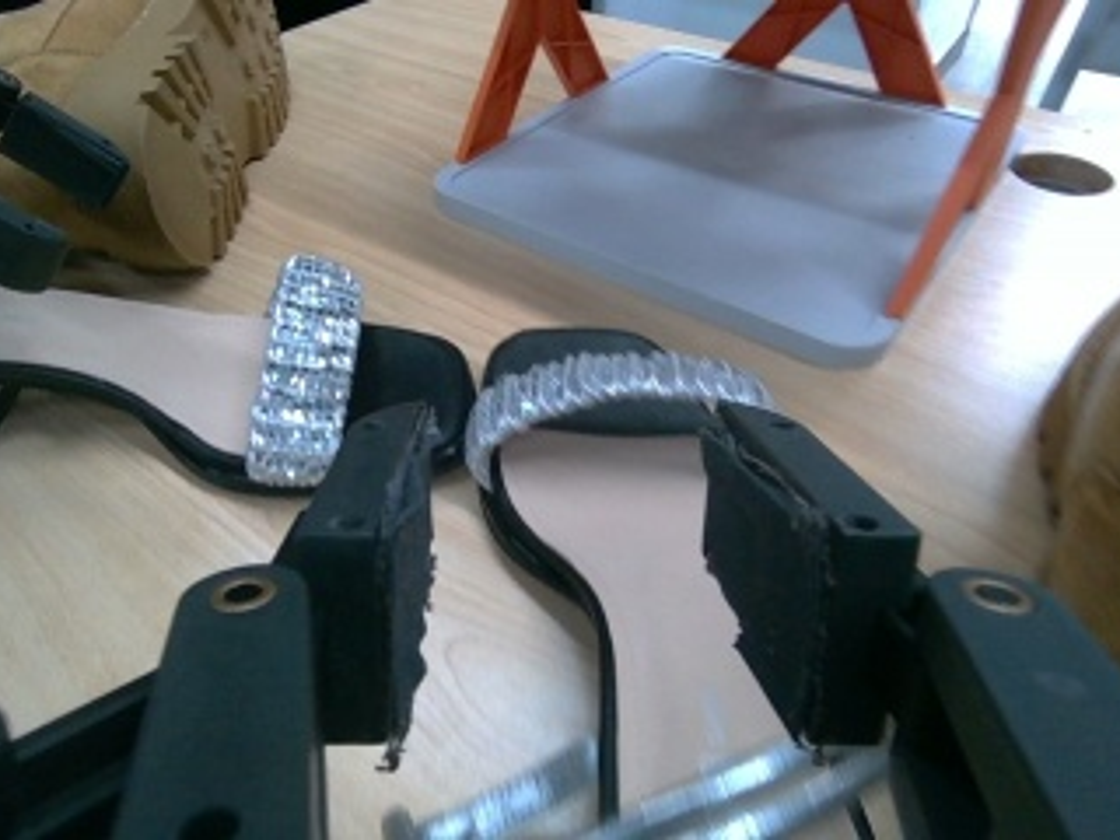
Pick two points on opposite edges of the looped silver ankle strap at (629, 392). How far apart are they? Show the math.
True size ~ 8.7 cm
Edge pixels: (467, 439), (730, 364)
Apparent size = sqrt((730 - 467)**2 + (439 - 364)**2) = 273 px
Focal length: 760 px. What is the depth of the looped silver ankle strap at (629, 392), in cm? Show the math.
Distance = focal length * true size / apparent size = 760 * 8.7 / 273 = 24.2 cm
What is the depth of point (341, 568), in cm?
7.3
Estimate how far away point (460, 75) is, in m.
0.534
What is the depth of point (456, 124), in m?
0.478
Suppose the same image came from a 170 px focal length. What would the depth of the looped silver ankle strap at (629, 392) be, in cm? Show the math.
Distance = focal length * true size / apparent size = 170 * 8.7 / 273 = 5.4 cm
